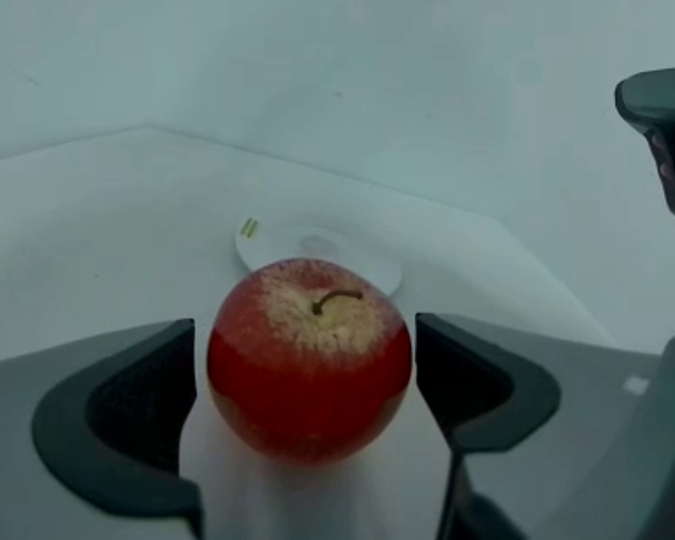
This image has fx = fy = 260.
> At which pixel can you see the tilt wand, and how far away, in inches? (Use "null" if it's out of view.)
null
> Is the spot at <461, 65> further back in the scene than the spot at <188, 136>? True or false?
False.
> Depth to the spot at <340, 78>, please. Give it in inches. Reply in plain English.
The depth is 15.6 inches.
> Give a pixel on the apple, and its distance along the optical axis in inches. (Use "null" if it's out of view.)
<308, 361>, 2.6 inches
